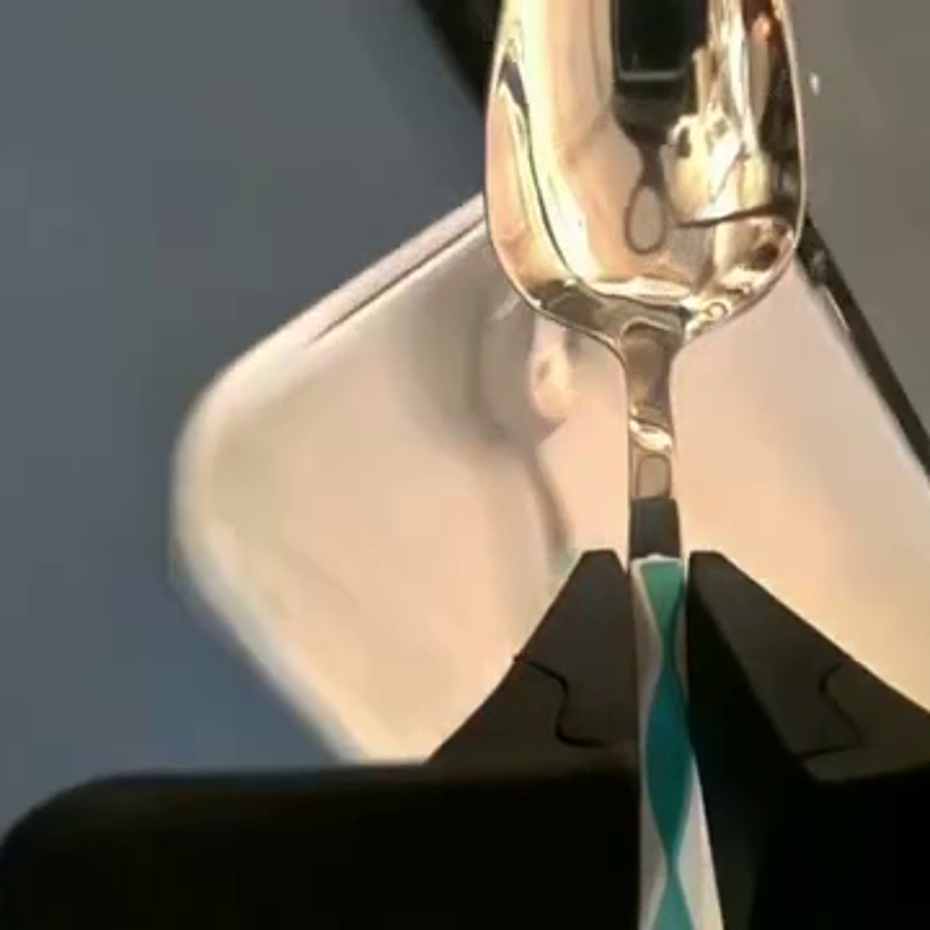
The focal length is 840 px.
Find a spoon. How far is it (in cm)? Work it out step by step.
Pixel: (644, 102)
Edges: (510, 279), (776, 279)
Apparent span = 776 - 510 = 266 px
True span ≈ 3.4 cm
Depth = focal length · true span / apparent span = 840 · 3.4 / 266 = 10.7 cm
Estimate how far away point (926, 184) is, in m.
2.149
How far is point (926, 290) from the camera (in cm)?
208.4
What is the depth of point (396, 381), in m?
0.219
